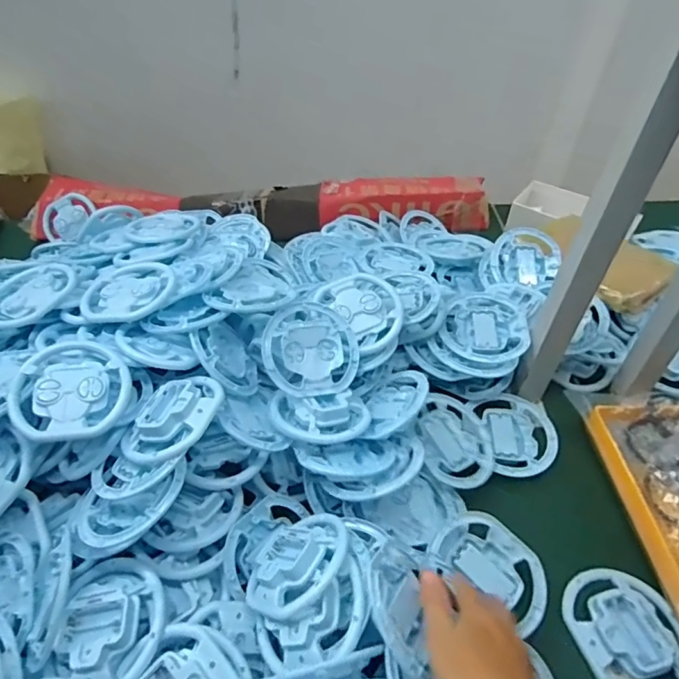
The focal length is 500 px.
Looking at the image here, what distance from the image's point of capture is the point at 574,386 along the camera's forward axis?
695mm

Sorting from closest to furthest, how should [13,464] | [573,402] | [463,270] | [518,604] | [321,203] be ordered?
[13,464]
[518,604]
[573,402]
[463,270]
[321,203]

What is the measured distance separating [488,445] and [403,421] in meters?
0.14

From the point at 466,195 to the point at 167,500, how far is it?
2.211 ft

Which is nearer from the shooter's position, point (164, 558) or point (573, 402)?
point (164, 558)

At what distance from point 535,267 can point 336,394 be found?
37.4 centimetres

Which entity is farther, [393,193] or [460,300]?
[393,193]

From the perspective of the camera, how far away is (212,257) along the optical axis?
58.5 cm

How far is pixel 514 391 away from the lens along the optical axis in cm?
66.6

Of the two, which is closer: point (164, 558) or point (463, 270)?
point (164, 558)

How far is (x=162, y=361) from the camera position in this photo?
1.622 feet

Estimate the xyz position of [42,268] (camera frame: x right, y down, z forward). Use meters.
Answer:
(-0.351, -0.084, 0.547)

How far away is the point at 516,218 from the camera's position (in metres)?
0.89

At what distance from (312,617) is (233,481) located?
0.14 m

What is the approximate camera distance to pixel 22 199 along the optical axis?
4.441 feet

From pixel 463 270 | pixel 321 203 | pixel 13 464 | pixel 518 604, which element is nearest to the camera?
pixel 13 464

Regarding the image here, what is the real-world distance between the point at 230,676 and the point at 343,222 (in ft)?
2.03

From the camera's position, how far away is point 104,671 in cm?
38.3

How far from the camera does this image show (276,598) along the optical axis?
16.52 inches

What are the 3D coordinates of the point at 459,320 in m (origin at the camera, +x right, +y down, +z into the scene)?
(0.144, -0.027, 0.639)

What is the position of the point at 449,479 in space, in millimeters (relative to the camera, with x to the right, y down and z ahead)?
(111, 142, 555)

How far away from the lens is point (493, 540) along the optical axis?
527mm

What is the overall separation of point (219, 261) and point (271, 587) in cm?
34.3
